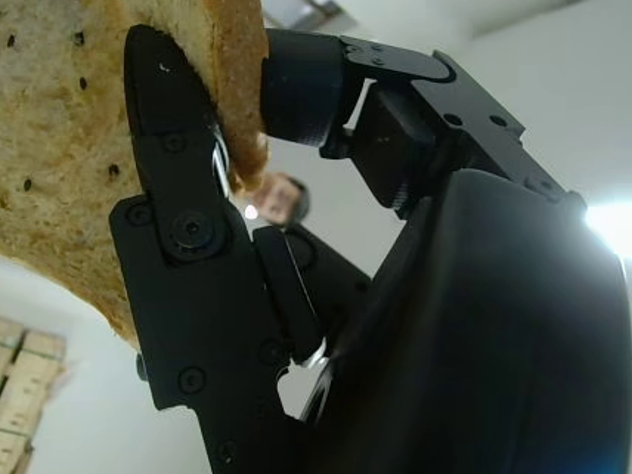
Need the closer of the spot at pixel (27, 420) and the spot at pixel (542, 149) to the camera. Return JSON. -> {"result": "spot at pixel (542, 149)"}
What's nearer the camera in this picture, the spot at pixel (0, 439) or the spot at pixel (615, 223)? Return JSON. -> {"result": "spot at pixel (615, 223)"}
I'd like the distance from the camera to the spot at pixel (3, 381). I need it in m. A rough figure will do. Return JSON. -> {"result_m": 2.9}
